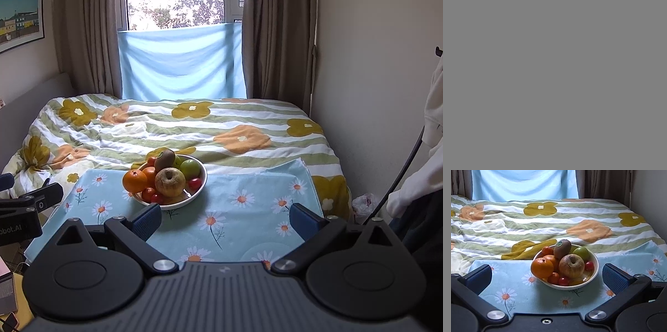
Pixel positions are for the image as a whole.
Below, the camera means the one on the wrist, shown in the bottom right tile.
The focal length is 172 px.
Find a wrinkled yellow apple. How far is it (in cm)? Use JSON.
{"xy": [572, 265], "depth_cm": 44.3}
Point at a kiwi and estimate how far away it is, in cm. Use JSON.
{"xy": [562, 249], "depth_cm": 48.7}
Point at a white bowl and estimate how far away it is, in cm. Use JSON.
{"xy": [593, 276], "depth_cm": 45.1}
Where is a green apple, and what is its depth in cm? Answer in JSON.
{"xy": [581, 253], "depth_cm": 51.5}
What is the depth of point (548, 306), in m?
0.402
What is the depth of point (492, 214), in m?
1.288
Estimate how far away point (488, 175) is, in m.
1.679
